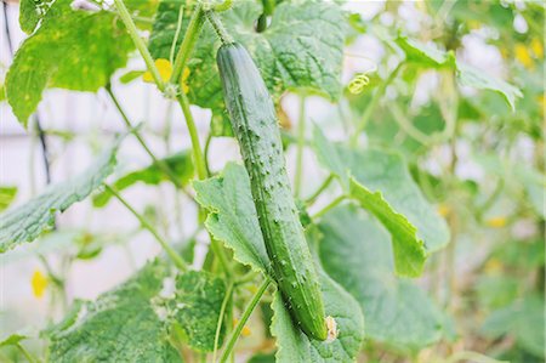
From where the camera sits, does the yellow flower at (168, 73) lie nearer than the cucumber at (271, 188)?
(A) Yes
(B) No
(B)
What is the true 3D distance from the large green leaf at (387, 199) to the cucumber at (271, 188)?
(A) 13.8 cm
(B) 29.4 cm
(B)
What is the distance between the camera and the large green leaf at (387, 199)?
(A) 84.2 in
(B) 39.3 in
(B)
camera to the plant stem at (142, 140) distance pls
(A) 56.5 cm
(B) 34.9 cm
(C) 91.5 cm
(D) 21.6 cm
(C)
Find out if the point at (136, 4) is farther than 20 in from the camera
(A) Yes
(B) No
(A)
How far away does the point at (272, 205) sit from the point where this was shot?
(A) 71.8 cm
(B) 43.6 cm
(A)
